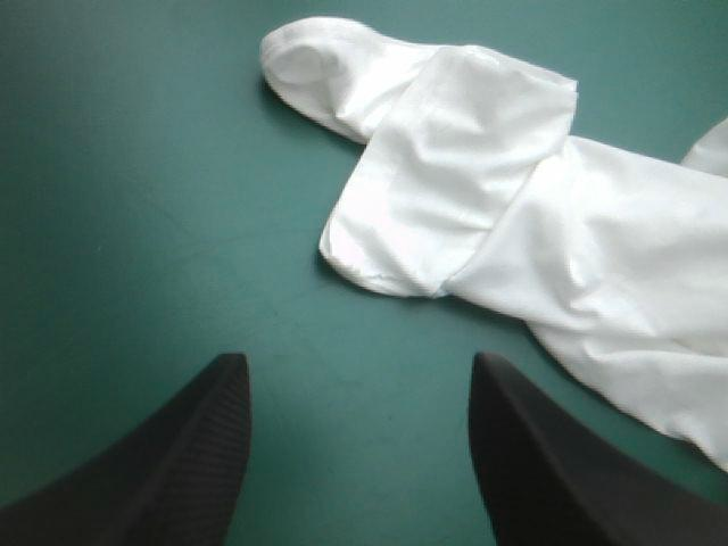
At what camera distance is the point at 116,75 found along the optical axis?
13.37 inches

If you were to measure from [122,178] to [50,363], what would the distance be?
0.106m

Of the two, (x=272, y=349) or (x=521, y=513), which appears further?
(x=272, y=349)

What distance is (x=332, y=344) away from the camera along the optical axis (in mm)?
305

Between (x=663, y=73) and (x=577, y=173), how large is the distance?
139 millimetres

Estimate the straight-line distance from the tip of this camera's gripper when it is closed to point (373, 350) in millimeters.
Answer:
191

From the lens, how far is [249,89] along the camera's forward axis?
0.352 meters

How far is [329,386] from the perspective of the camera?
298 mm

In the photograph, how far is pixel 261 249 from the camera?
31.5cm

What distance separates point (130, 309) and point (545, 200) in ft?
0.767

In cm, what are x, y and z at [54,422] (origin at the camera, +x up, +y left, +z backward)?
(-8.5, 14.6, -27.3)

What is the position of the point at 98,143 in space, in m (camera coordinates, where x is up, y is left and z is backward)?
(0.058, 0.149, -0.324)

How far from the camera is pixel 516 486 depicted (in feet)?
0.298

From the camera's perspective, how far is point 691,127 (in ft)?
1.319

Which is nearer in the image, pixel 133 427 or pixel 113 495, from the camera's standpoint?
pixel 113 495

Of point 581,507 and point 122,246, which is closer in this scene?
point 581,507

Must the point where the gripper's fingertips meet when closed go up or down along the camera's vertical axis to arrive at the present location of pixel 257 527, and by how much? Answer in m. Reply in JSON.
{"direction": "down", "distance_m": 0.105}

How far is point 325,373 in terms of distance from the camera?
299 mm

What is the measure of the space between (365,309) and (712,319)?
7.68 inches

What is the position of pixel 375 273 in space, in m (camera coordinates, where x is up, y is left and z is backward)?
(-0.016, -0.009, -0.320)

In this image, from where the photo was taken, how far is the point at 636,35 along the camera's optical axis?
16.55 inches

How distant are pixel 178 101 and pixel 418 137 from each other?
0.147 metres

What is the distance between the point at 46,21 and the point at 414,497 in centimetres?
34.7

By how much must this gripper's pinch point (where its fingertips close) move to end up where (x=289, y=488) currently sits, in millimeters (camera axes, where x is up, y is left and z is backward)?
(-89, 36, -161)

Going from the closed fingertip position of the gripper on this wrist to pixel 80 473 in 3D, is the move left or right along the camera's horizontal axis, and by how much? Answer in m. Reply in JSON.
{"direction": "left", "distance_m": 0.038}
